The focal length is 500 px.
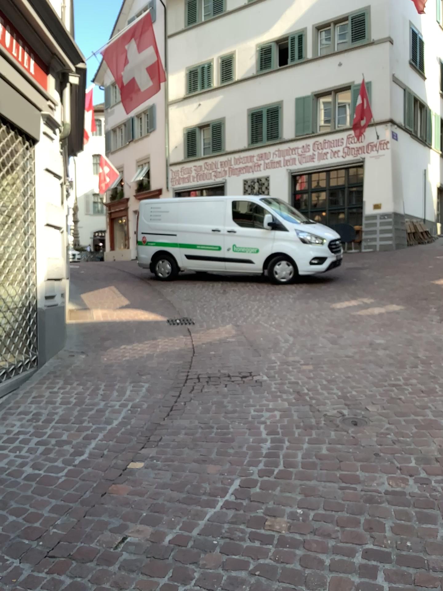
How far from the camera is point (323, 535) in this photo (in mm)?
2121

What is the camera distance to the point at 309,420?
10.9ft

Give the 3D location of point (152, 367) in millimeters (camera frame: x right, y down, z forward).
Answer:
(-665, 694, 4695)

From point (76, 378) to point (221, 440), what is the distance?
1.79m

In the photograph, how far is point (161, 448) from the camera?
120 inches

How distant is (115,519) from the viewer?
93.1 inches

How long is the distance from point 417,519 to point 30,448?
2.26 meters

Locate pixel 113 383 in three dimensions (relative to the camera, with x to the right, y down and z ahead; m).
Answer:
(-0.94, 0.76, 4.24)

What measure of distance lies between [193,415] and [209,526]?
1.30 m

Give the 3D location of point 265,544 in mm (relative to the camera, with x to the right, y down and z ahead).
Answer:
(181, 1057, 2088)

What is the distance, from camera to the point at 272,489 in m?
2.51

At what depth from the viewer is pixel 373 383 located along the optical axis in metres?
3.97

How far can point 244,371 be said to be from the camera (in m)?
4.49

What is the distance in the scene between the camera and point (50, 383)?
4.20m

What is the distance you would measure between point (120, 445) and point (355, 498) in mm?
1478

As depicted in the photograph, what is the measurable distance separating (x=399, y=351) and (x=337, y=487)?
2.63 meters

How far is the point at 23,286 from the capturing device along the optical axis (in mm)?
4535
